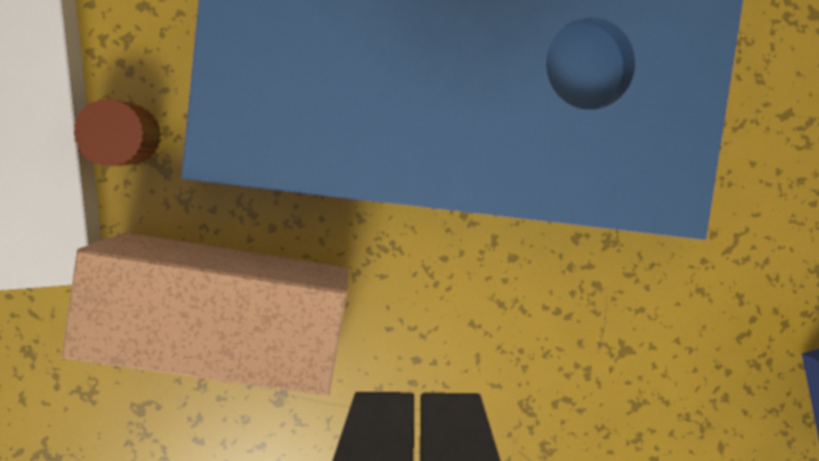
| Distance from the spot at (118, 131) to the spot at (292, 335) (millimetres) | 84 |
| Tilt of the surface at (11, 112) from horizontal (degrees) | 0 |
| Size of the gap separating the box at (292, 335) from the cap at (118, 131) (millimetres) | 23 |
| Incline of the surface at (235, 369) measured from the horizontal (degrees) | 0 |
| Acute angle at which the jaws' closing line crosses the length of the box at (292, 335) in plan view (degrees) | 9 |
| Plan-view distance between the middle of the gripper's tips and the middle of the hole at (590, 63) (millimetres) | 103 |
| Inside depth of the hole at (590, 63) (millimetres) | 11 |
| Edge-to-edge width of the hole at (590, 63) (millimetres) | 30 |
